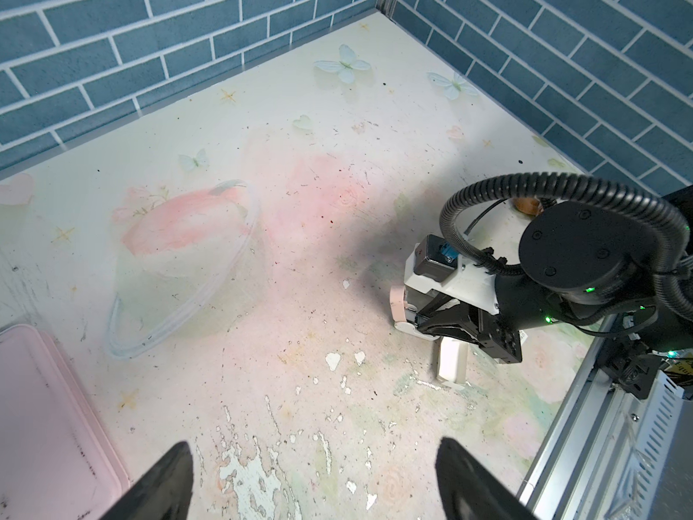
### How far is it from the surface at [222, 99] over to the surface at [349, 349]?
44.4 cm

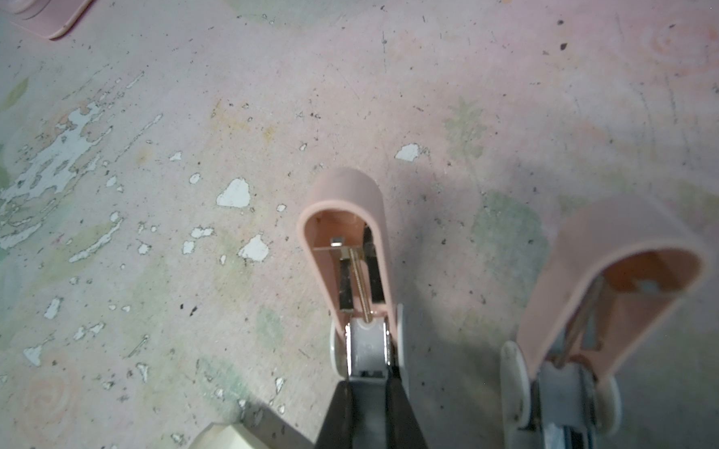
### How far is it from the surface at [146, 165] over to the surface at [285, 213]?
10.7 cm

